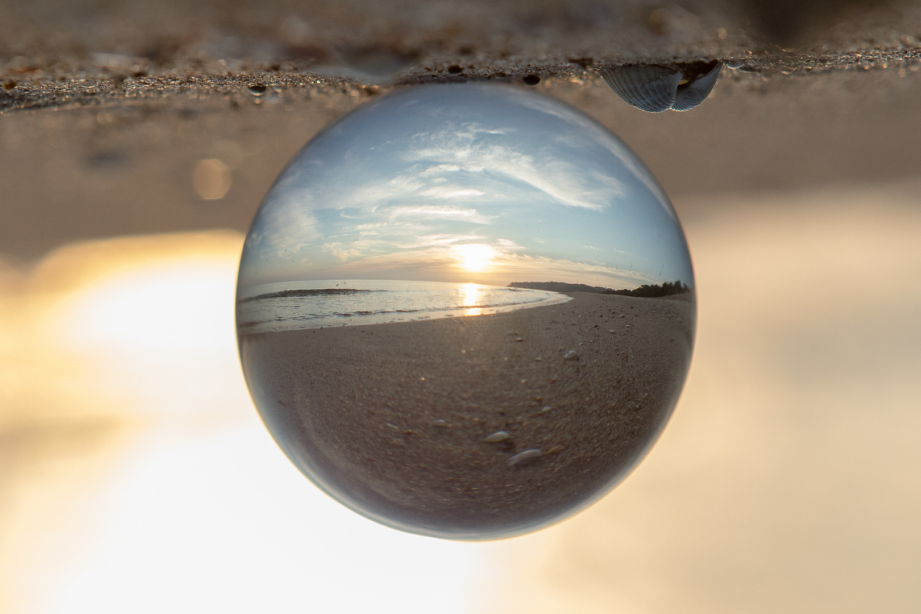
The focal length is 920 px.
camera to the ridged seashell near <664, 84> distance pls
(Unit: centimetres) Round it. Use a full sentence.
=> Seen from the camera, the ridged seashell near <664, 84> lies at a depth of 17 centimetres.
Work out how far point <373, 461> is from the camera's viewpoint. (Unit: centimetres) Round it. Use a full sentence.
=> The distance between the lens and point <373, 461> is 17 centimetres.
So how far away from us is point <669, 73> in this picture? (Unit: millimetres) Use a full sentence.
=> Seen from the camera, point <669, 73> lies at a depth of 169 millimetres.
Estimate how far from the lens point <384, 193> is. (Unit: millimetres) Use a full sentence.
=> Looking through the camera, point <384, 193> is about 151 millimetres away.
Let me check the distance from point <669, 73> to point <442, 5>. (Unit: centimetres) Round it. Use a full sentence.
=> The distance of point <669, 73> from point <442, 5> is about 6 centimetres.
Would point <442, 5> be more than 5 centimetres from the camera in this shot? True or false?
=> true
